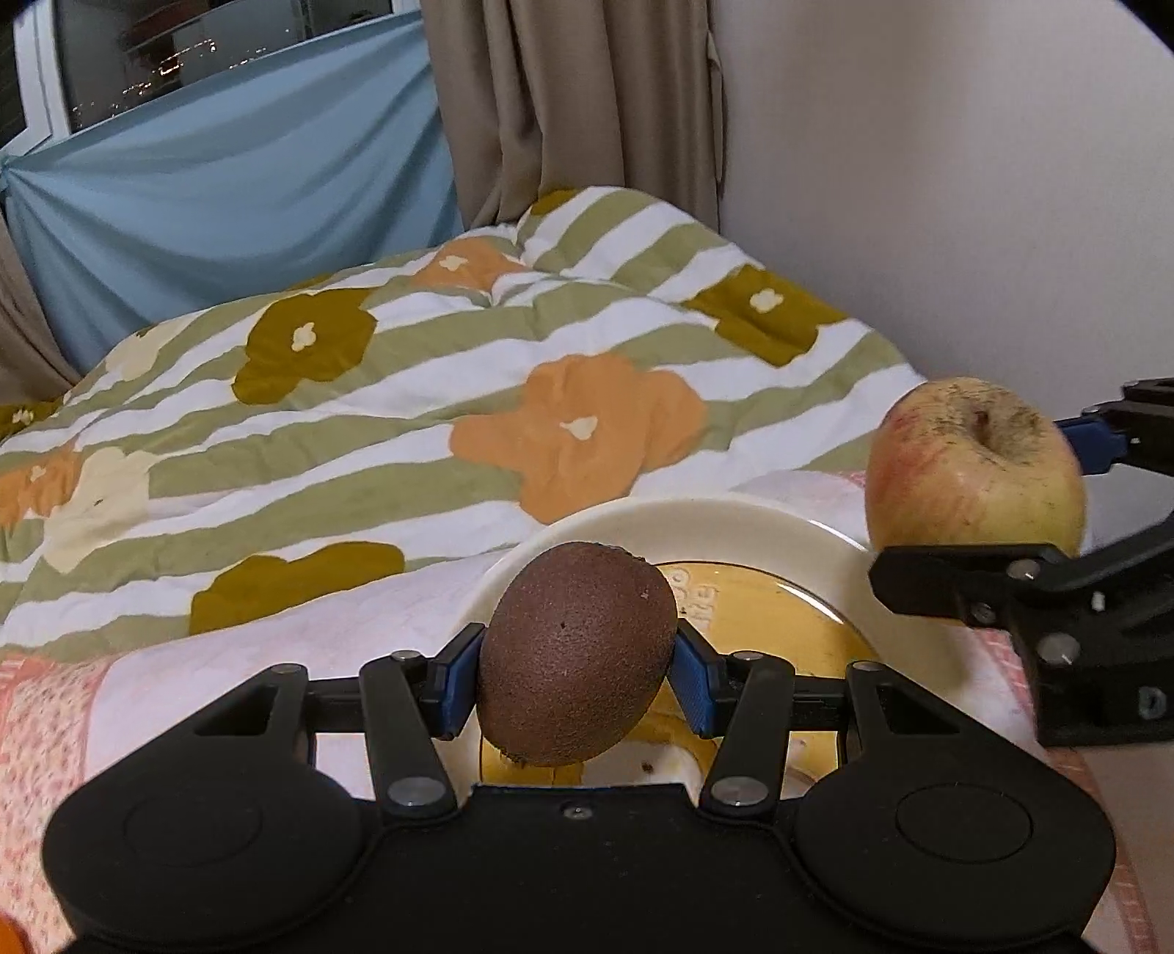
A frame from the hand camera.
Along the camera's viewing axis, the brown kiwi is 12 centimetres out.
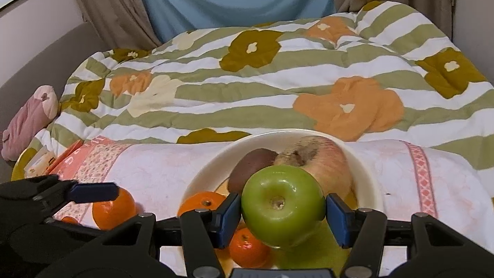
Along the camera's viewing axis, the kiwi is 26 centimetres out.
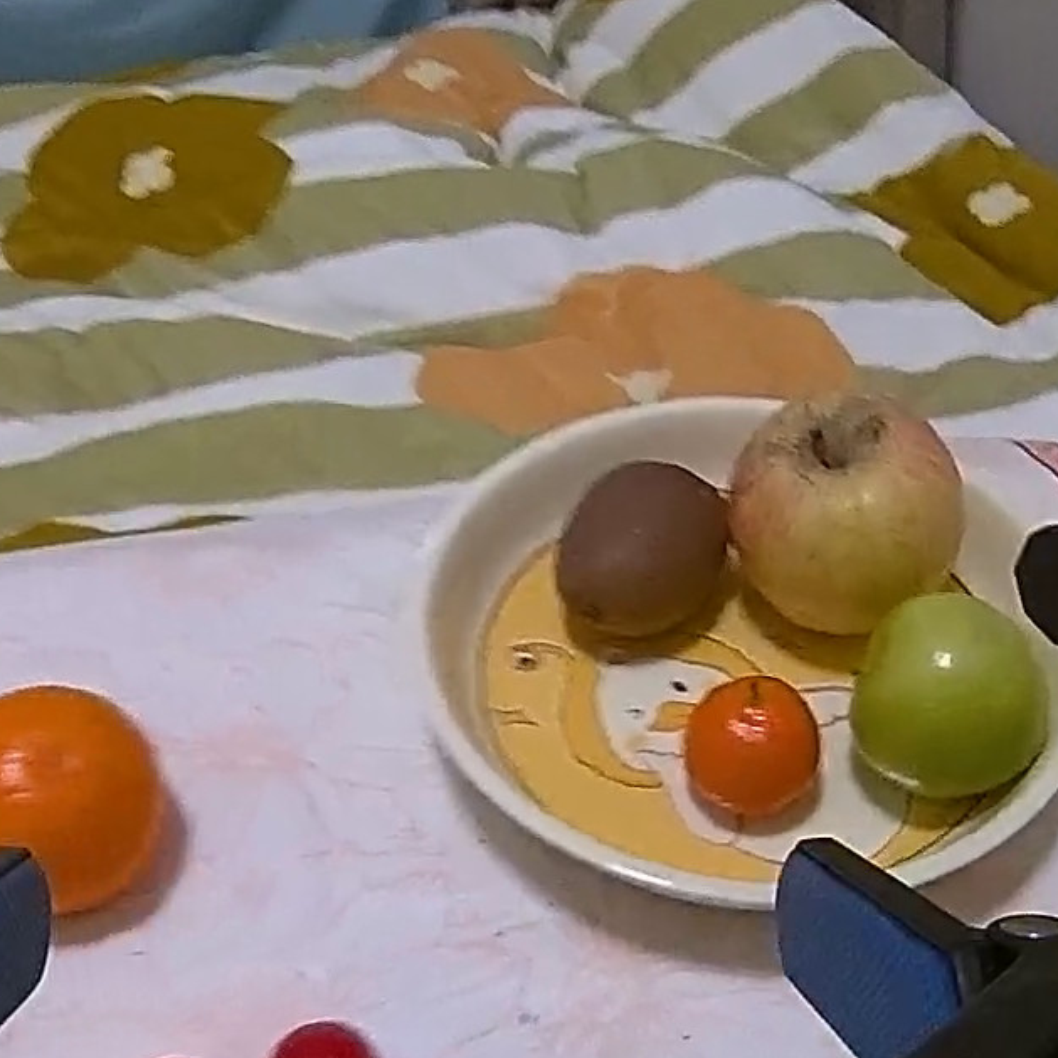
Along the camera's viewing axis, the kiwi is 37 centimetres out.
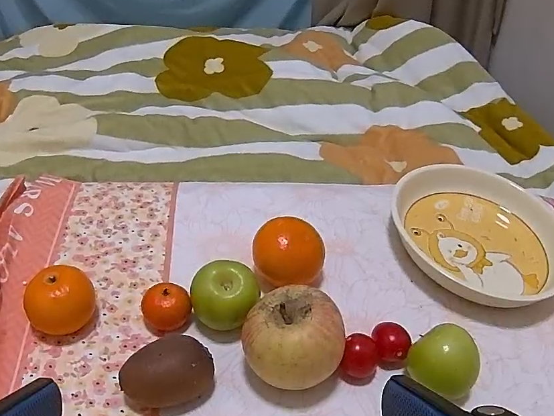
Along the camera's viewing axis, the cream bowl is 50 centimetres out.
